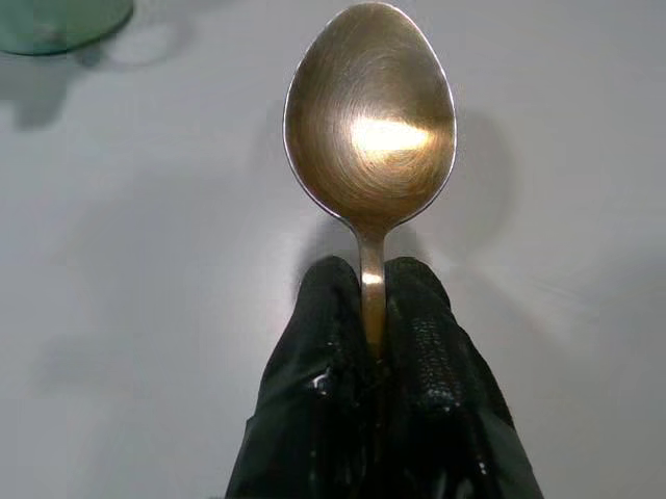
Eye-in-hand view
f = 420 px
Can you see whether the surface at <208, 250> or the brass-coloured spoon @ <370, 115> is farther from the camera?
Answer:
The surface at <208, 250>
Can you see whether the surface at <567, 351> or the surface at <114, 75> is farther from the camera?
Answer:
The surface at <114, 75>
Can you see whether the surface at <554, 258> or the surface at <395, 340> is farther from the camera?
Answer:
The surface at <554, 258>
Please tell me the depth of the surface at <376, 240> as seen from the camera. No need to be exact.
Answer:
11 cm
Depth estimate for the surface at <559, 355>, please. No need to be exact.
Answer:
12 cm
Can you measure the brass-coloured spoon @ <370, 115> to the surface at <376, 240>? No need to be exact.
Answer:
3 cm
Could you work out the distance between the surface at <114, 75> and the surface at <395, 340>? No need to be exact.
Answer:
16 cm
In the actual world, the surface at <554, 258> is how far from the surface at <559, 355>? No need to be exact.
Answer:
3 cm
